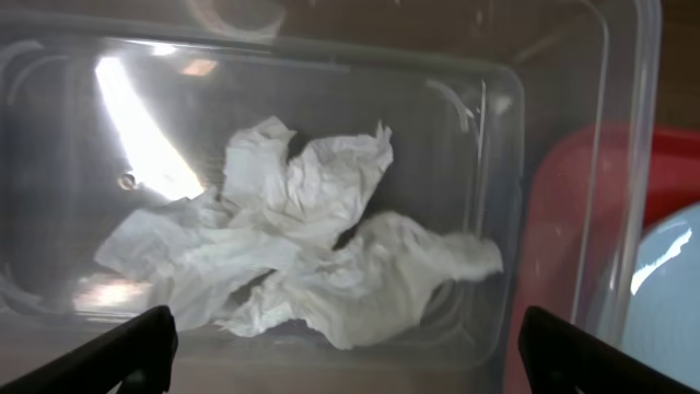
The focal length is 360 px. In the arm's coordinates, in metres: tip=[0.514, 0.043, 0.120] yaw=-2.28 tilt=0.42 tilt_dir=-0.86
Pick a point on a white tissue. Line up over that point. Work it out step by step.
White tissue: at (356, 290)
Going straight down, the gripper lands at: (336, 256)
Offset right in the image: about 0.011 m
Offset up in the image: about -0.019 m
Image right, in the arm's axes = (cos(yaw), sin(yaw)) = (cos(-2.28), sin(-2.28)) = (-0.651, -0.759)
Image up, in the arm's axes = (-sin(yaw), cos(yaw)) = (0.759, -0.651)
Move = offset right * image right + offset up * image up = 0.011 * (-0.651, -0.759) + (-0.019) * (0.759, -0.651) = (-0.022, 0.004) m
Goal = tip + move = (0.514, 0.043) + (-0.022, 0.004) = (0.492, 0.047) m
Length of the move = sqrt((-0.022)^2 + 0.004^2) = 0.022 m
Lined up already (within 0.02 m)? 0.022 >= 0.02, so no
